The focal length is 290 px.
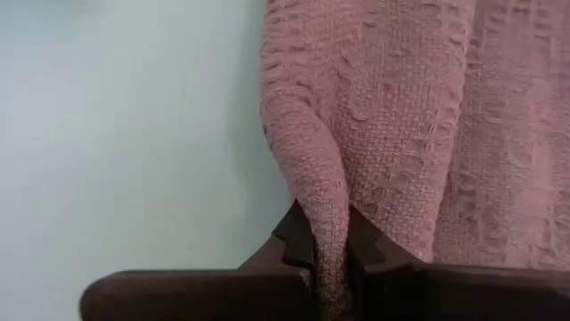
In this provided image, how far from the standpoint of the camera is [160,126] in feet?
0.434

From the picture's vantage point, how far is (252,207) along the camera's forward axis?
0.131m

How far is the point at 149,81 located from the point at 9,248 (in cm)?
9.0

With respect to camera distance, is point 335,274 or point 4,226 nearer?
point 335,274

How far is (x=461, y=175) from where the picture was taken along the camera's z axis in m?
0.145

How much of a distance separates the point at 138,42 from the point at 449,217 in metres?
0.174

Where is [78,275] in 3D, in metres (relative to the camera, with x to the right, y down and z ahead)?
(-0.087, 0.047, 0.118)

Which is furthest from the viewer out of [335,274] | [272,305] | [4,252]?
[4,252]

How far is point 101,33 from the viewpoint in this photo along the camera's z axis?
0.446 feet

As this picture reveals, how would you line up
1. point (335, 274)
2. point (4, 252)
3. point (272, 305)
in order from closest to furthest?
point (272, 305) → point (335, 274) → point (4, 252)

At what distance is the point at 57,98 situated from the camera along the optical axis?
12.8 cm

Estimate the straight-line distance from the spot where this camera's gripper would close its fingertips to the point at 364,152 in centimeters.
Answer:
4.0

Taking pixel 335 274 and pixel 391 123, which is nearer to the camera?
pixel 335 274

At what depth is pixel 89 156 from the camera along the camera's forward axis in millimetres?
126

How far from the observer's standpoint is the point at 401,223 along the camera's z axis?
0.125 metres

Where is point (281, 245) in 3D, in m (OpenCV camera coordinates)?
(-0.001, 0.020, 0.068)

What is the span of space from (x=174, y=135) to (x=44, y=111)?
0.188 feet

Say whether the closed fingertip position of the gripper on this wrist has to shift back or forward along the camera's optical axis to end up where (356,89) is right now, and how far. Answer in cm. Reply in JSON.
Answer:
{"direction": "forward", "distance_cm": 2.8}

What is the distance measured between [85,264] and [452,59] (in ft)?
0.618

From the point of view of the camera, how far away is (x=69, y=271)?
11.8cm

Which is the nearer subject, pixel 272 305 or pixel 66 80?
pixel 272 305

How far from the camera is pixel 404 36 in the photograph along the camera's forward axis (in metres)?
0.139

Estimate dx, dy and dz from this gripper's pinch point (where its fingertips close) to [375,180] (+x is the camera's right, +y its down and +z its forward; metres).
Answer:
(0.028, -0.010, 0.019)

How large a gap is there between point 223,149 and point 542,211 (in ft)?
0.531

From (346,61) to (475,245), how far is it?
10.9 cm

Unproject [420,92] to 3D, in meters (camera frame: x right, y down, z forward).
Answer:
(0.062, -0.032, 0.134)

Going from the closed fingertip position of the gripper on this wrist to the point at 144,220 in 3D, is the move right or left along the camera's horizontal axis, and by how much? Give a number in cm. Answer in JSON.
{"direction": "left", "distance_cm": 7.3}
